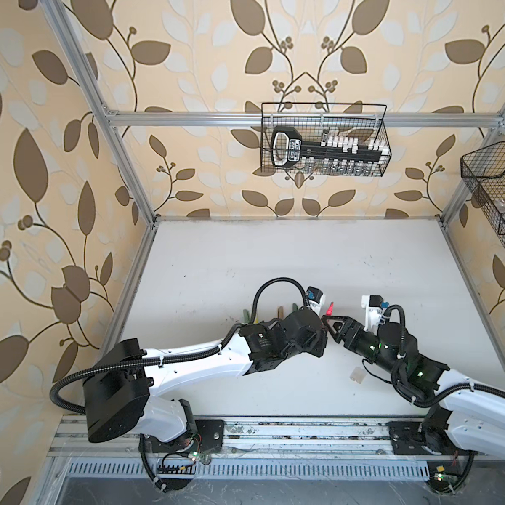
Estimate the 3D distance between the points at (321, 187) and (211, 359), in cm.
81.1
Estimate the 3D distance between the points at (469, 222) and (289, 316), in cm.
90.5
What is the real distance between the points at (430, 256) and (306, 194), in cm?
50.2
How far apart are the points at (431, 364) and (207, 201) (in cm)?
91.7
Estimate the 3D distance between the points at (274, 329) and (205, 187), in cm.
71.4
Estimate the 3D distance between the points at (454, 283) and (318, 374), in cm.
56.3
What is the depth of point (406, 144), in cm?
101.5
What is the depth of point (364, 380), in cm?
84.0
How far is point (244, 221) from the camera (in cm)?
122.7
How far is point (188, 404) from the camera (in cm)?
70.4
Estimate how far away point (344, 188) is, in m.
1.166
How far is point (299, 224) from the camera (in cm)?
122.7
